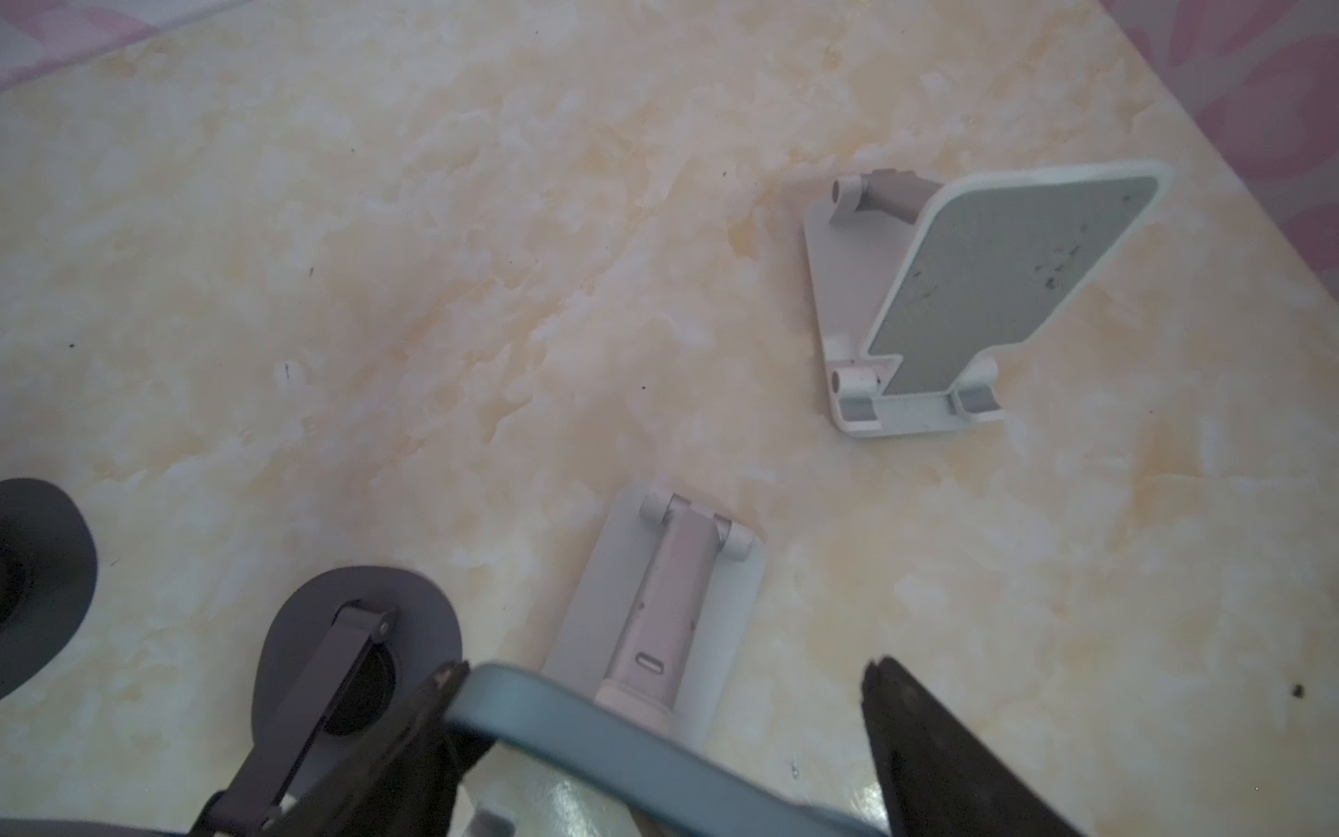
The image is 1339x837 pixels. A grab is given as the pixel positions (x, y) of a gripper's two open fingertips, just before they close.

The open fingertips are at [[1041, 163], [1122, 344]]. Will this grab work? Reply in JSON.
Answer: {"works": true}

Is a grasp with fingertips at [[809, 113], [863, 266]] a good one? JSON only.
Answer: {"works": false, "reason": "finger_hits_object"}

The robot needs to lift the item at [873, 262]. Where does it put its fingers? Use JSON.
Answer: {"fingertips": [[945, 174], [1082, 349]]}

